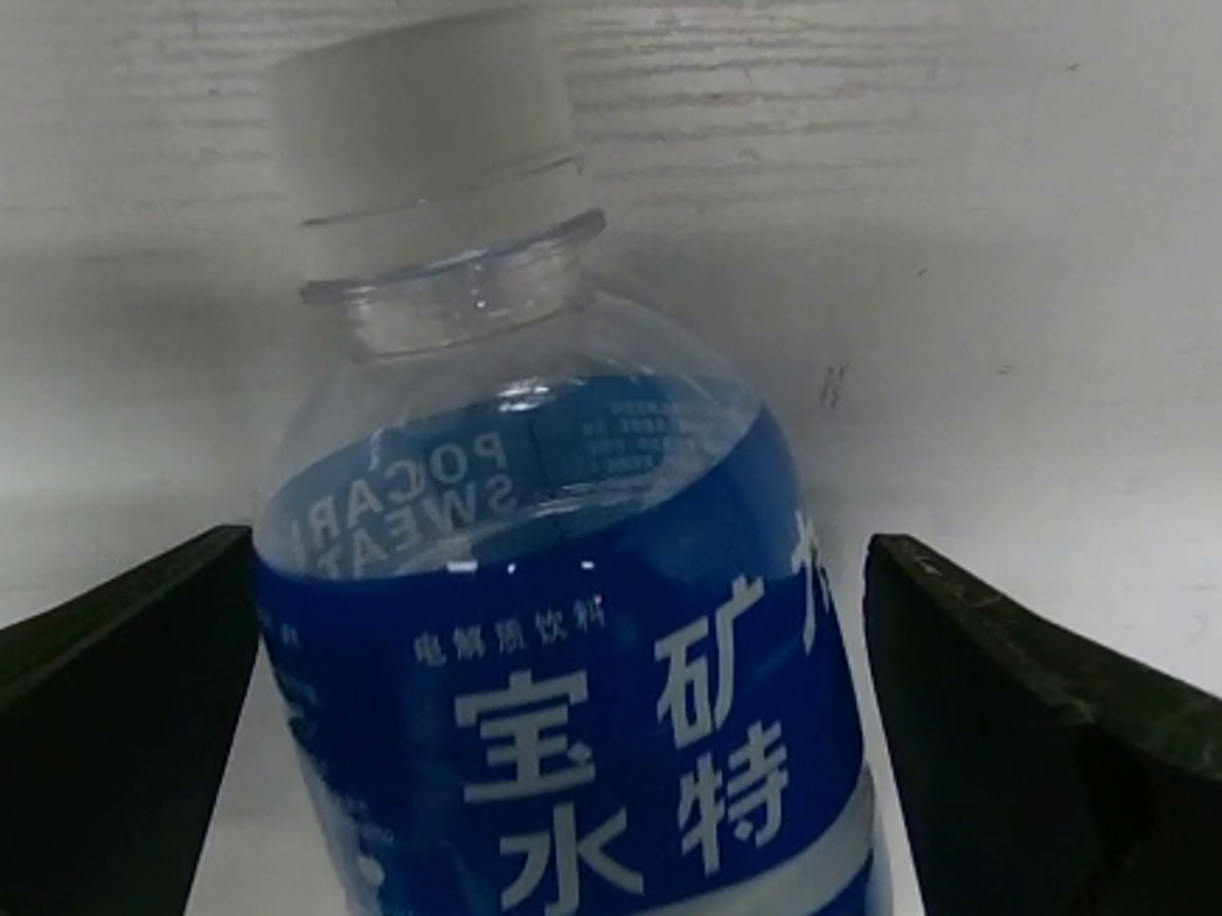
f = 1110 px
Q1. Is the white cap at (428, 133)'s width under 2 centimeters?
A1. no

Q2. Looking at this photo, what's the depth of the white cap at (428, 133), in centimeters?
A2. 14.0

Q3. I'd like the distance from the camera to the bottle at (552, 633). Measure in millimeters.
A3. 98

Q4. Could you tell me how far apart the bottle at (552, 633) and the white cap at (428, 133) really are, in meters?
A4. 0.072

